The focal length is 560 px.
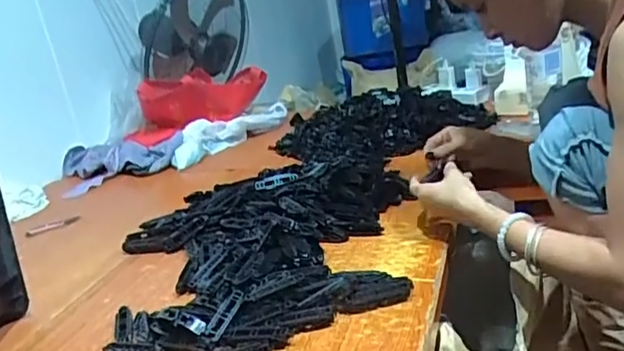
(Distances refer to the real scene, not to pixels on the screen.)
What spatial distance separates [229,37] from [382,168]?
2.701ft

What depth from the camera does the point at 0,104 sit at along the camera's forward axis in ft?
4.86

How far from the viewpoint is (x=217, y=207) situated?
3.007 ft

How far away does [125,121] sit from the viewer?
1.49 metres

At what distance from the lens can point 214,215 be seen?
899 millimetres

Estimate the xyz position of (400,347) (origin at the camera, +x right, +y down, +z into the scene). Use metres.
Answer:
(0.089, 0.173, 0.565)

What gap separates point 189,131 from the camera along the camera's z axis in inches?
52.76

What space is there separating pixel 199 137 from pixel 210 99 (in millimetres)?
131

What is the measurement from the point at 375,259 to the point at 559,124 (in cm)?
27.7

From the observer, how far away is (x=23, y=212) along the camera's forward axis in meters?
1.16

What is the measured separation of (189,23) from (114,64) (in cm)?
24.4

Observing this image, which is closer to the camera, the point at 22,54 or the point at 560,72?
the point at 560,72

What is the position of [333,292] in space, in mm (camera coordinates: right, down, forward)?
(25, 132, 635)

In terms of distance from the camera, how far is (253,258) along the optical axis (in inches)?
28.47

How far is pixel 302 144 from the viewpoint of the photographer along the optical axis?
4.066 feet

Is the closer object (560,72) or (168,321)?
(168,321)

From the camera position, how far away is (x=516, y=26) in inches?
26.24

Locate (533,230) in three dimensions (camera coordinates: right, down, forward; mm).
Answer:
(243, 60, 617)

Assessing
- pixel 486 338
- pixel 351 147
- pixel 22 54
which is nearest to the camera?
pixel 486 338

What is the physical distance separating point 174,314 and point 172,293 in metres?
0.12

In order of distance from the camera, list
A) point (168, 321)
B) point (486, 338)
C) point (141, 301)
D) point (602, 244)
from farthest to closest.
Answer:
point (486, 338) → point (141, 301) → point (168, 321) → point (602, 244)

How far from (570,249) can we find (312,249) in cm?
31.2

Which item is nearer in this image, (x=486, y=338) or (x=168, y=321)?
(x=168, y=321)
